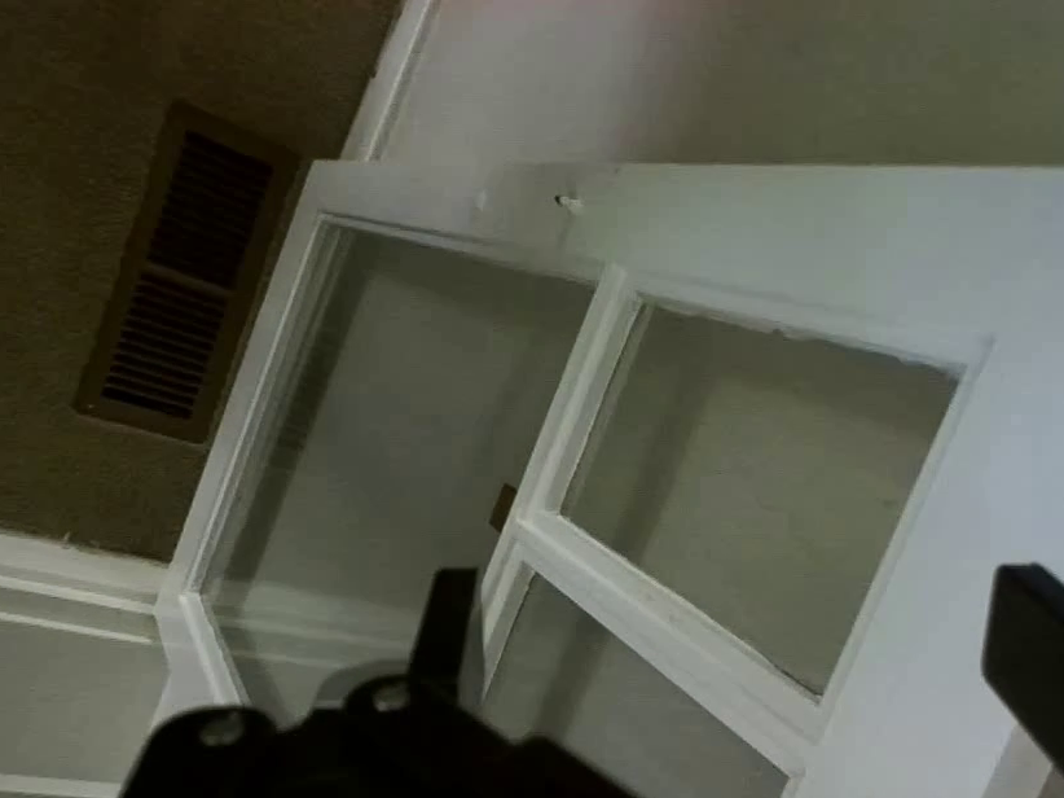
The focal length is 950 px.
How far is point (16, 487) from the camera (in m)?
0.997
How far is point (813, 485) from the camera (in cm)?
35.1
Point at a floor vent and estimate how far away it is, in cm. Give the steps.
Position in the image: (187, 272)
Opposite edges: (140, 429), (238, 127)
Size in pixels = √((238 − 140)² + (429 − 127)²) = 318 px
Actual size ≈ 34.1 cm
Distance from the camera = focal length × actual size / size in pixels = 950 × 34.1 / 318 = 101.9 cm
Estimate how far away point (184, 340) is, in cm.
104.1
